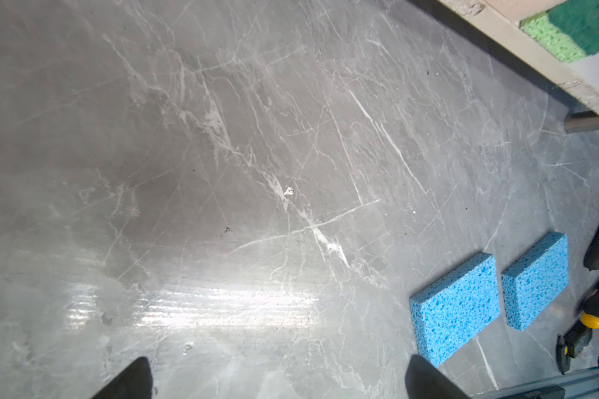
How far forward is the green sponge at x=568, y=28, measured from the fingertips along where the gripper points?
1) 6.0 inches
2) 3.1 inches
1

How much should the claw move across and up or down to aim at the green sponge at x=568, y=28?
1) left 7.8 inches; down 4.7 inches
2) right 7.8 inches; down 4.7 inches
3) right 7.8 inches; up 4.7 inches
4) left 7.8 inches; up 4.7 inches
3

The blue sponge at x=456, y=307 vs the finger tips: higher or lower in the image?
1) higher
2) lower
1

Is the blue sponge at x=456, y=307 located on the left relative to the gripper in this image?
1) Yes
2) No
2

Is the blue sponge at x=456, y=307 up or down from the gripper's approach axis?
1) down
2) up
1

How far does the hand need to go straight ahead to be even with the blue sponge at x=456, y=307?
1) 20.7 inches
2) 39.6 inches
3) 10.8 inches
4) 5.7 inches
4

